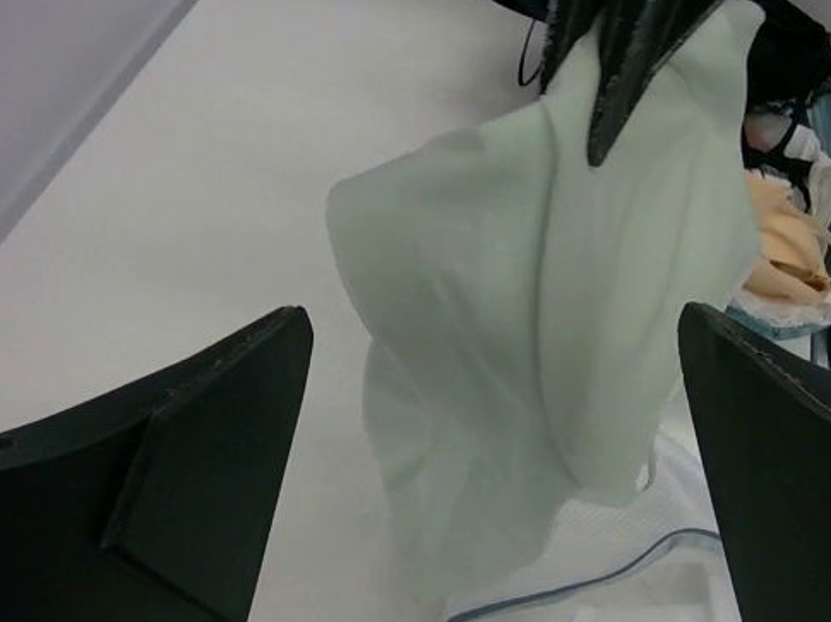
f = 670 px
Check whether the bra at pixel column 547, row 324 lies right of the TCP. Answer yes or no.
yes
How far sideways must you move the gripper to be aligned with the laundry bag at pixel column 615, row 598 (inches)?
right 3.2
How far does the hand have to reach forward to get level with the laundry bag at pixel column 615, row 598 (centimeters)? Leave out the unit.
1.6
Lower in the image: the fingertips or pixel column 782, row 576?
pixel column 782, row 576
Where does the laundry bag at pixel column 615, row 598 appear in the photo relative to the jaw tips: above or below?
below
